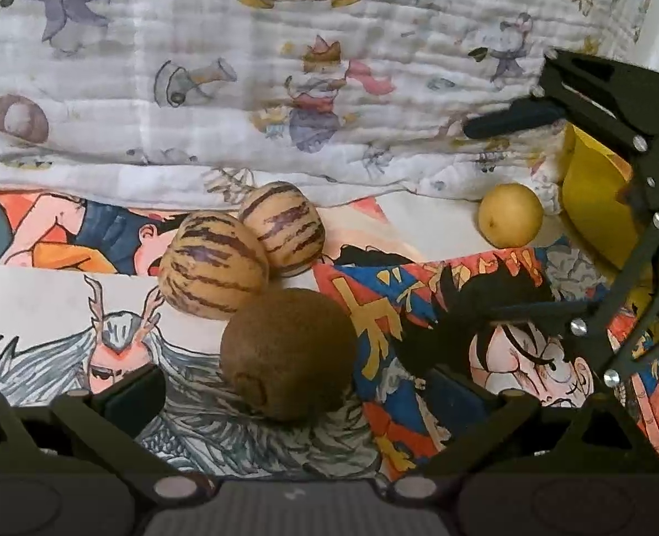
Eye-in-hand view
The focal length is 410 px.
I want to know how far the point at (572, 263) is from the point at (532, 157).
A) 20.6 centimeters
B) 14.7 centimeters
Answer:
B
distance camera the point at (534, 66)
A) 6.9 centimeters
B) 14.2 centimeters
C) 29.2 centimeters
D) 3.3 centimeters
Answer:
C
the camera and the point at (470, 275) more than 50 centimeters apart?
A) Yes
B) No
Answer:
B
The point at (559, 385) closer than 40 centimeters to the lens?
A) Yes
B) No
Answer:
A
How far is the point at (534, 66) from the point at (282, 415)?
A) 33.6 centimeters
B) 50.7 centimeters
Answer:
A
